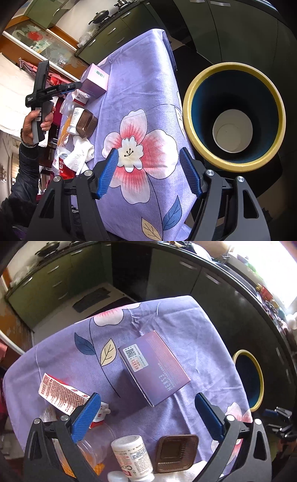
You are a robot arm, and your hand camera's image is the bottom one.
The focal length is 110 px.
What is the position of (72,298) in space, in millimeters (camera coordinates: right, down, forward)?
(-1028, -875, 1117)

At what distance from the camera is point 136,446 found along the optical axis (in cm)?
11.9

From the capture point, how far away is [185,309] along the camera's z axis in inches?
9.78

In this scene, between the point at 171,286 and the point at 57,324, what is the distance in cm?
134.7

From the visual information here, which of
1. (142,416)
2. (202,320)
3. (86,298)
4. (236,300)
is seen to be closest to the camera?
(142,416)

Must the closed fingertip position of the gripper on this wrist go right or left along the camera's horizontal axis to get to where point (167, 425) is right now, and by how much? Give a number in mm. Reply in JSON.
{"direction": "right", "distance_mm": 35}

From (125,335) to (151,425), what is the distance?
170 mm

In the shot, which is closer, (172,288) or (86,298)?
(172,288)

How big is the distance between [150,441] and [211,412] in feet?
0.423

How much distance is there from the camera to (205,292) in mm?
537

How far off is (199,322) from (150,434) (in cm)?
26.0

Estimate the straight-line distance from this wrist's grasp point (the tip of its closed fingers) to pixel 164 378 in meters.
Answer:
0.028

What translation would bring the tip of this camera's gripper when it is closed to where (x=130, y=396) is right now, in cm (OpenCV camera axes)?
(-2.8, 2.2, 5.1)

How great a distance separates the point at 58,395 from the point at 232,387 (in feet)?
1.100

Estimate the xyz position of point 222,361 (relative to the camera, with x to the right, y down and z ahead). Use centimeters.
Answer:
(17.2, -0.2, 22.4)

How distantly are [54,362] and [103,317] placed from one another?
0.137 meters

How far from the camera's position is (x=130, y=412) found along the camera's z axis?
0.171 metres

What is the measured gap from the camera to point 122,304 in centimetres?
120.5

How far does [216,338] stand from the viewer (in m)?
0.239

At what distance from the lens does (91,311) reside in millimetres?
1148

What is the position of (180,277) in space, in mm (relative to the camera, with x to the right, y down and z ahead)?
(223, -568, 582)

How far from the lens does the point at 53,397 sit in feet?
0.388

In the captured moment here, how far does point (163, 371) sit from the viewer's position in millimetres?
123

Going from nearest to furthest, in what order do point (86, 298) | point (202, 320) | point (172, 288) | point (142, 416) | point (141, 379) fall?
point (141, 379) < point (142, 416) < point (202, 320) < point (172, 288) < point (86, 298)

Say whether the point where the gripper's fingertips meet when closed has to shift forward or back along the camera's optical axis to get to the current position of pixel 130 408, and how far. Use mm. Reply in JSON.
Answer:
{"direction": "forward", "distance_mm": 43}

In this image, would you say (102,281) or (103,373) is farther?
(102,281)

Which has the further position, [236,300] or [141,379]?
[236,300]
